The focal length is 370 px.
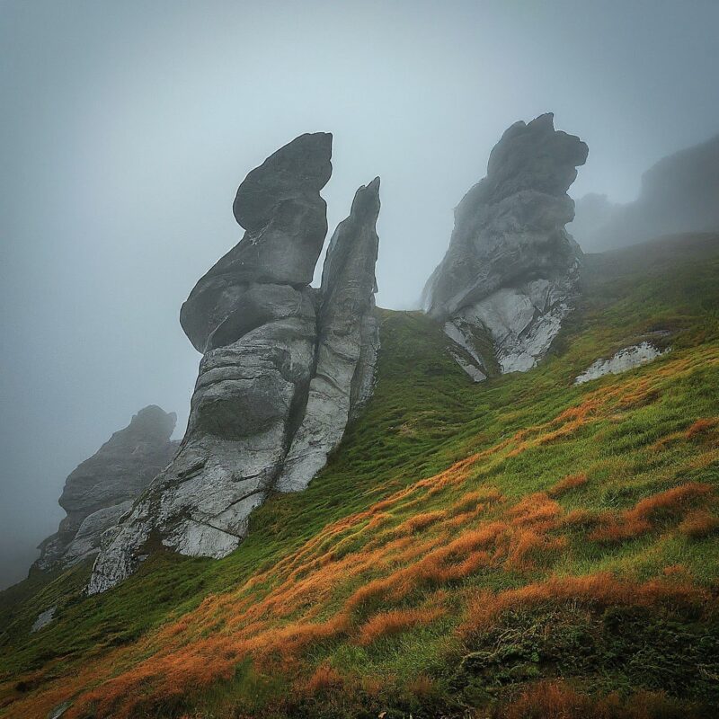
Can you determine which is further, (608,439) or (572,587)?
(608,439)

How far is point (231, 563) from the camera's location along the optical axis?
28297 millimetres

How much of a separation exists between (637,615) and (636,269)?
277 ft

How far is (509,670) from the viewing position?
6.42 m

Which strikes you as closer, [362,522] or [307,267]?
[362,522]

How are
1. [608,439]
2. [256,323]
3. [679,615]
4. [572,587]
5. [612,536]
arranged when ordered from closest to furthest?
[679,615]
[572,587]
[612,536]
[608,439]
[256,323]

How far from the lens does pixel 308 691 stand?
25.9 ft

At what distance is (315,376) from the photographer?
53.0m

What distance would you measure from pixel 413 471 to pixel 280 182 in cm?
6075

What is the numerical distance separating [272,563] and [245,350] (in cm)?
3056

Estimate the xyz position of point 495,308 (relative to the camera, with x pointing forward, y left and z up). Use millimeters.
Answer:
(74500, -27416, 10224)

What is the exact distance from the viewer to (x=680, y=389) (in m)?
17.1

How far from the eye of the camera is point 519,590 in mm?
8258

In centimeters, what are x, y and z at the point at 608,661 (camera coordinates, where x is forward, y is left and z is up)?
(597, -403, -488)

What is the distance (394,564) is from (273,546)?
17660mm

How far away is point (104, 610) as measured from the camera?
90.6ft

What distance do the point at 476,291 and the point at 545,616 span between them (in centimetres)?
7688

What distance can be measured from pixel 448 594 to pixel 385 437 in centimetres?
3275

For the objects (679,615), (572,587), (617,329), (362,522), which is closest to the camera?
(679,615)

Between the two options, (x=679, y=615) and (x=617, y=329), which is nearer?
(x=679, y=615)

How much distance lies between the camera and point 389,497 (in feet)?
83.0

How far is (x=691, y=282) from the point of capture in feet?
156

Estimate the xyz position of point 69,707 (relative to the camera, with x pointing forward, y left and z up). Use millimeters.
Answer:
(13203, 10343, -12427)
